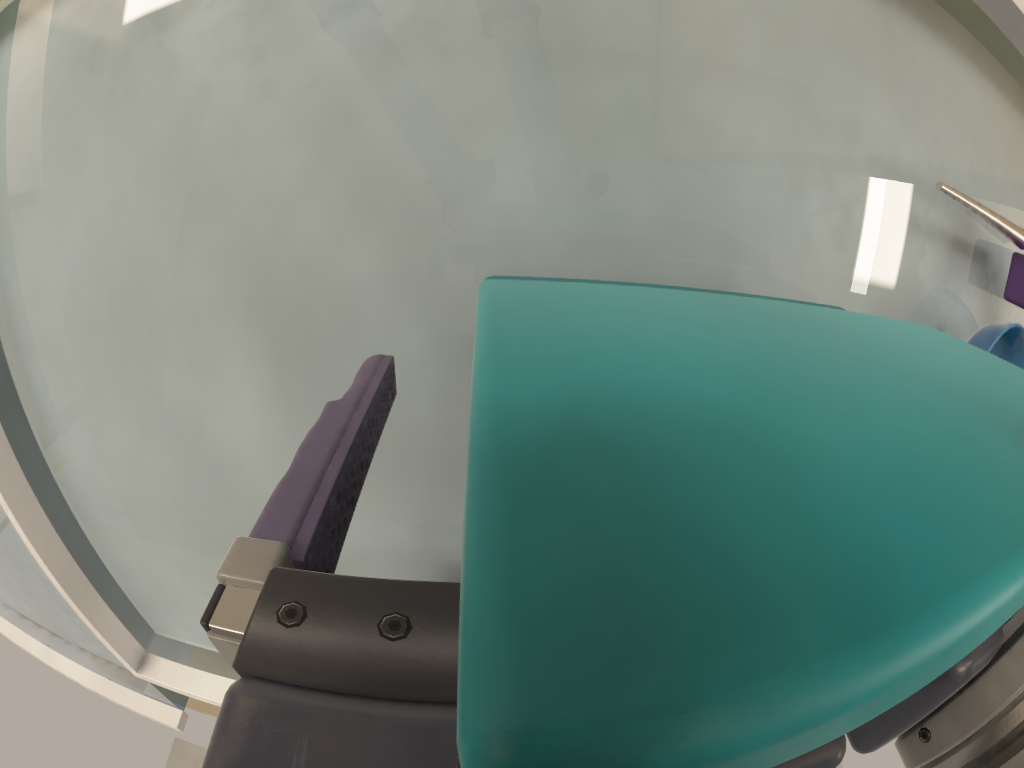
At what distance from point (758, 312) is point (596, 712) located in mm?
146

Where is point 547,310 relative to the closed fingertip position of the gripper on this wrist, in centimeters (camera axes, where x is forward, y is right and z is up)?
(-5.7, 1.3, 1.6)

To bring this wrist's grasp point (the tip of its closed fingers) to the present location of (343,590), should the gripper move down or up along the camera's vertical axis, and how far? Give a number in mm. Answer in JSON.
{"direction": "down", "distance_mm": 33}

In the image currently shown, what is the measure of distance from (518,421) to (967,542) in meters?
0.055

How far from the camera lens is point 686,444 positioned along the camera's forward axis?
0.047m

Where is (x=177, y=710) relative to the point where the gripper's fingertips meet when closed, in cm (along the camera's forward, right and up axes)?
(42.2, -75.2, -74.1)

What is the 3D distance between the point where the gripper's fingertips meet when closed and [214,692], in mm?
737

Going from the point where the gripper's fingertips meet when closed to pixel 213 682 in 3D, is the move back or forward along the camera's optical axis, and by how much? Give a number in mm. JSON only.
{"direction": "forward", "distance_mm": 307}

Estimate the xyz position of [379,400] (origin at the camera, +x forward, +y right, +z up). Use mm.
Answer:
(136, -42, -5)

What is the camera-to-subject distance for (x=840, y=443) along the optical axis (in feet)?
0.155

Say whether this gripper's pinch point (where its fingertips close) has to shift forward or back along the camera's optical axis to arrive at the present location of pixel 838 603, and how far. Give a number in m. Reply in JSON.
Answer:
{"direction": "back", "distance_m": 0.144}

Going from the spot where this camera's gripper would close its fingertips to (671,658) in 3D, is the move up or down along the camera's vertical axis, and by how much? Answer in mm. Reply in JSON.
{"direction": "down", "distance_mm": 19}

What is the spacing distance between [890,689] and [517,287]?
5.48 inches

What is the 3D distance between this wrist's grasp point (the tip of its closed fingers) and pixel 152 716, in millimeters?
1175

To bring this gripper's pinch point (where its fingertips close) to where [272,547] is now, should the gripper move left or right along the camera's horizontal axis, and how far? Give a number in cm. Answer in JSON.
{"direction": "left", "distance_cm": 4.0}

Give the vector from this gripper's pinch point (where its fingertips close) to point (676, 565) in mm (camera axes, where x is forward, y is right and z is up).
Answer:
(-139, 17, -16)

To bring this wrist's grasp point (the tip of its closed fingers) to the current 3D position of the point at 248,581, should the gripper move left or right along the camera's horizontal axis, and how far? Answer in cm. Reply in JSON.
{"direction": "left", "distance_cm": 4.2}

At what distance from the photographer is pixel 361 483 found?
0.374 ft

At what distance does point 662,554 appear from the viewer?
1.21 inches

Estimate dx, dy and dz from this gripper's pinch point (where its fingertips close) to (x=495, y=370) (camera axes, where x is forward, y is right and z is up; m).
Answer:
(-0.100, 0.002, -0.001)
